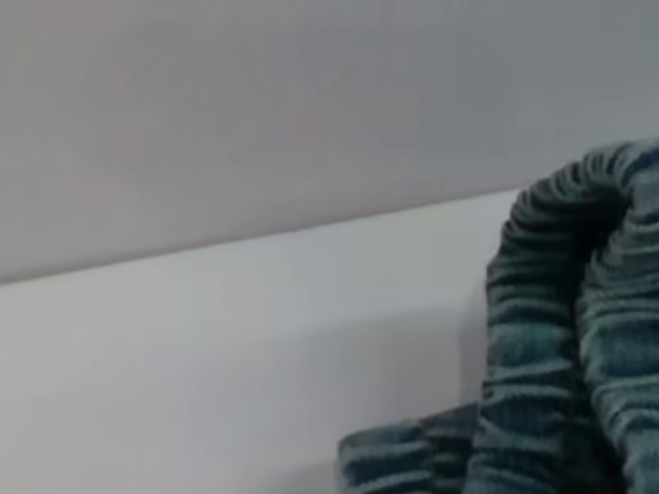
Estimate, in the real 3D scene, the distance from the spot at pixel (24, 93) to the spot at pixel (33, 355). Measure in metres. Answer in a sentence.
The 3D distance between the spot at pixel (24, 93) and the spot at pixel (33, 355) comes to 0.083 m.

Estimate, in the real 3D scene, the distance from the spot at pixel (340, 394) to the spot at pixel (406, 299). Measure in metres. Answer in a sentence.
The 3D distance between the spot at pixel (340, 394) and the spot at pixel (406, 299) comes to 0.038 m.

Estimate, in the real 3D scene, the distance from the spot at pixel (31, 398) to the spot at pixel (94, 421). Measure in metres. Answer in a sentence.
The 3D distance between the spot at pixel (31, 398) and the spot at pixel (94, 421) comes to 0.021 m.

